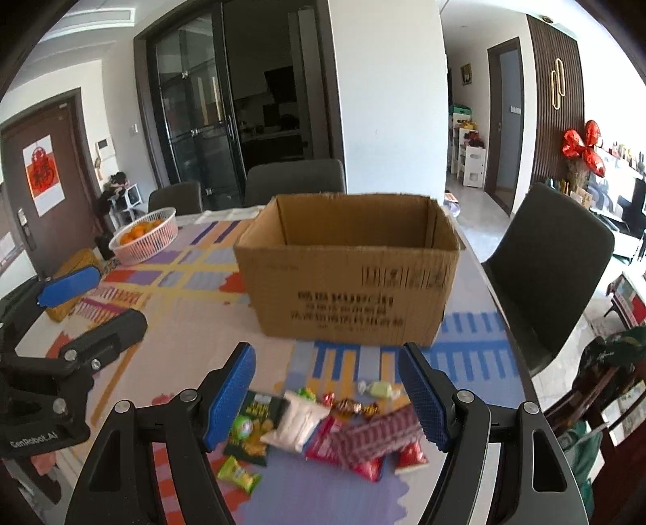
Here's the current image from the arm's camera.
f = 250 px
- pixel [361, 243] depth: 15.0 inches.
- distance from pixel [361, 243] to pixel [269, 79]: 144.8 inches.
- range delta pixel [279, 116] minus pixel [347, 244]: 104.4 inches.
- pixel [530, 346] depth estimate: 19.4 inches.
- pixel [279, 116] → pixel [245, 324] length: 143.8 inches.
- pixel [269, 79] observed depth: 104.0 inches.
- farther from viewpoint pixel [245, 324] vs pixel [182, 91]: Pixel [182, 91].
